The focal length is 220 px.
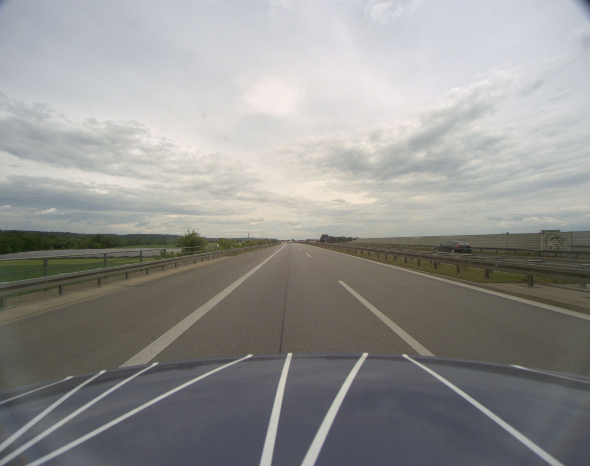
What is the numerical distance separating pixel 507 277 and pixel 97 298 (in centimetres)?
1340

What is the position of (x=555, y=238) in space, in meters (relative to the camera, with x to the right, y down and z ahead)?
(22.41, 0.50, 19.75)

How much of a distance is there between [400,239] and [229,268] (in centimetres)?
4371

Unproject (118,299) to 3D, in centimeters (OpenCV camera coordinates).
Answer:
(-540, 204, 662)

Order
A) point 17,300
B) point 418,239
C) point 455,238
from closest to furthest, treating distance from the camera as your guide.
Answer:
1. point 17,300
2. point 455,238
3. point 418,239

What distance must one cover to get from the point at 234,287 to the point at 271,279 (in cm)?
188

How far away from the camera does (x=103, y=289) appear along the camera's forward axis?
7.91 m

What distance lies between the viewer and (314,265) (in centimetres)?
1390

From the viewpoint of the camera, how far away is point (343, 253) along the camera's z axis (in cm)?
2453

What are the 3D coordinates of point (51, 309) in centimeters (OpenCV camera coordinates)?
(-631, 199, 557)

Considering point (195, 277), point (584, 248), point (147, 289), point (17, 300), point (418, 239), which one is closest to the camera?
point (17, 300)

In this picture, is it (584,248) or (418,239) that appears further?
(418,239)

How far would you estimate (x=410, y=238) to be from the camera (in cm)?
4466

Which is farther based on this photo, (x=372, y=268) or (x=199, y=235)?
(x=199, y=235)

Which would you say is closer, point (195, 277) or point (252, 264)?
point (195, 277)

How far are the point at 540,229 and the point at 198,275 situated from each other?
95.2 feet

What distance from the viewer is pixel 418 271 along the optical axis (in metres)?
10.2

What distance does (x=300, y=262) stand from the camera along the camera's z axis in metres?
16.4

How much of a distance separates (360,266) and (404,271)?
259 centimetres

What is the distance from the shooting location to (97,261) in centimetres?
875

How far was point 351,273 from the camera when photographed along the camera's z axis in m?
10.3

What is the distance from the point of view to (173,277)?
35.5 feet

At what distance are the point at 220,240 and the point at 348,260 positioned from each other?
115 feet
